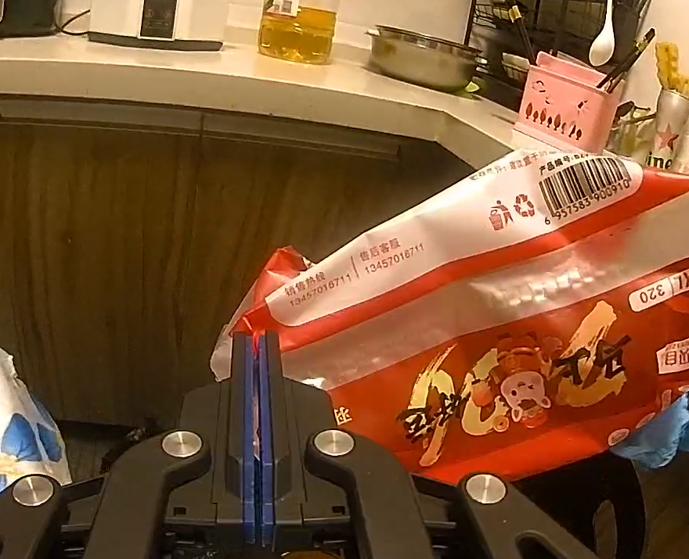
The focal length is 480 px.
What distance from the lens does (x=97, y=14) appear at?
2.280 feet

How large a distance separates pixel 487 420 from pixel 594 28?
115.6 cm

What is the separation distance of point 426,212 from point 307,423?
6.9 centimetres

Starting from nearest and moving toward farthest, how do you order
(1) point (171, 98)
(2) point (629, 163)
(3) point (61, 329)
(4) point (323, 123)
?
(2) point (629, 163) → (1) point (171, 98) → (4) point (323, 123) → (3) point (61, 329)

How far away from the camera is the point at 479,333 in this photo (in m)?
0.139

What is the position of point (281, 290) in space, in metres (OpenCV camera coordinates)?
(-0.017, 0.003, 0.130)

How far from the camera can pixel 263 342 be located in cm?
11.6

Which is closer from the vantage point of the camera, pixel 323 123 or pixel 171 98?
pixel 171 98

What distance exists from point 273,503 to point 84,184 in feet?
2.143

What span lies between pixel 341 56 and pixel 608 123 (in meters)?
0.710

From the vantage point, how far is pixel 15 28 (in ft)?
2.155

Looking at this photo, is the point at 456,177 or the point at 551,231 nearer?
the point at 551,231

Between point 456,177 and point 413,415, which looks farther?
point 456,177

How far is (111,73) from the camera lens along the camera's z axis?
519mm

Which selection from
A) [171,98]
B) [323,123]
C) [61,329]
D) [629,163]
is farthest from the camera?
[61,329]

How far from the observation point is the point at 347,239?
0.763m

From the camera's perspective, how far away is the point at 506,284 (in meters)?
0.137

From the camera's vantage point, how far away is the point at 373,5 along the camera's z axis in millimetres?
1078

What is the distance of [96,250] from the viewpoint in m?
0.655

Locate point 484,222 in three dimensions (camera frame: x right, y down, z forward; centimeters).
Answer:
(4.1, -1.6, 13.6)

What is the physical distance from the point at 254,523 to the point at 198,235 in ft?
2.161

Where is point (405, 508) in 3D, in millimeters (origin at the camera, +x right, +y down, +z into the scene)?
(11, 36, 70)

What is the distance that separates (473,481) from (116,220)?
0.675m
